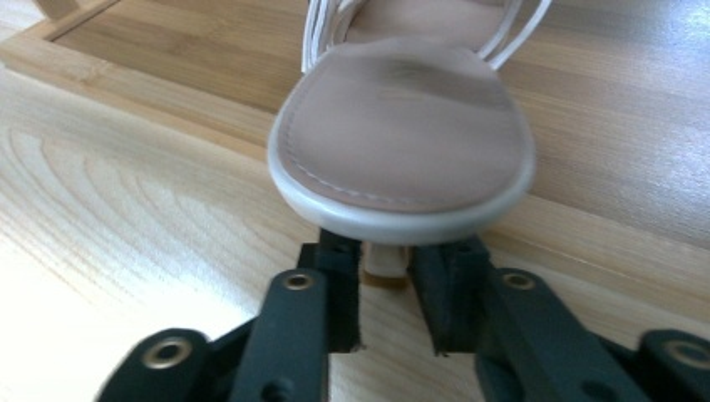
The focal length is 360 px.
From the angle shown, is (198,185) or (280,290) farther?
(198,185)

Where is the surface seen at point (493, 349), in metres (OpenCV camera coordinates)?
(0.027, 0.028, 0.070)

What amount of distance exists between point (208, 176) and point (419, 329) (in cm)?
10.3

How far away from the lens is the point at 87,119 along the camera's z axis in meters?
0.178

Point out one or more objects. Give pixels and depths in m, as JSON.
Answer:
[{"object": "rack", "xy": [637, 118], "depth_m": 0.151}]

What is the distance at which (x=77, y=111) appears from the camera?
0.598ft

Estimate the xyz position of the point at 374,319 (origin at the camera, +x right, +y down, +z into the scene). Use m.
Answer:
(0.007, 0.037, 0.114)

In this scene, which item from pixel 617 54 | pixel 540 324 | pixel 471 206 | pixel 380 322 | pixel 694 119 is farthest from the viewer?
pixel 617 54

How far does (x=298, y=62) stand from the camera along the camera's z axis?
186 mm

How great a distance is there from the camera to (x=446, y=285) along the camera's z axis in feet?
0.255

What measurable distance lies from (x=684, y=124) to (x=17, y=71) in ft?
1.088

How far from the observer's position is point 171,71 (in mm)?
188

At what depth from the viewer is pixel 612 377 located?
1.92 inches

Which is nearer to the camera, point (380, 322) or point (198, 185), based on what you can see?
point (380, 322)

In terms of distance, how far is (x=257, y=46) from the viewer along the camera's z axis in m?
0.197

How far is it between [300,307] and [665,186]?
14.1cm

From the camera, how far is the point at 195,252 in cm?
13.2

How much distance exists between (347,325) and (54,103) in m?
0.204
